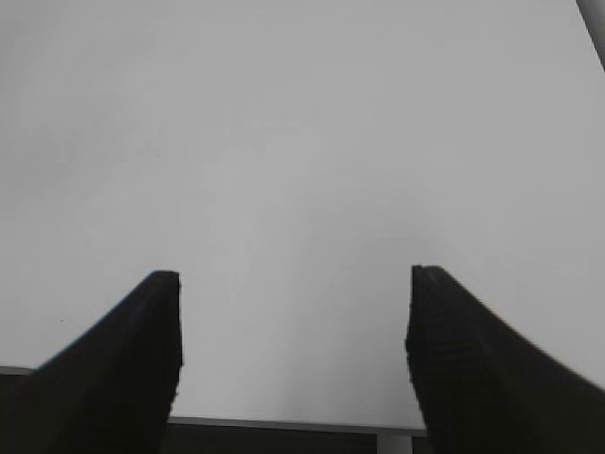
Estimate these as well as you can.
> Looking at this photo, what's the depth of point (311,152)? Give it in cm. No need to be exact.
Seen from the camera, point (311,152) lies at a depth of 45 cm.
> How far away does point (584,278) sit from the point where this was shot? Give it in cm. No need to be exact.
Point (584,278) is at a depth of 39 cm.
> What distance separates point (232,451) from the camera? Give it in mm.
From where the picture was taken, point (232,451) is about 1016 mm away.
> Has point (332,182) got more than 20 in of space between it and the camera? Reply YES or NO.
NO
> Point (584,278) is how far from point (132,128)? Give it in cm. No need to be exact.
The real-world distance between point (132,128) and point (584,278) is approximately 37 cm.
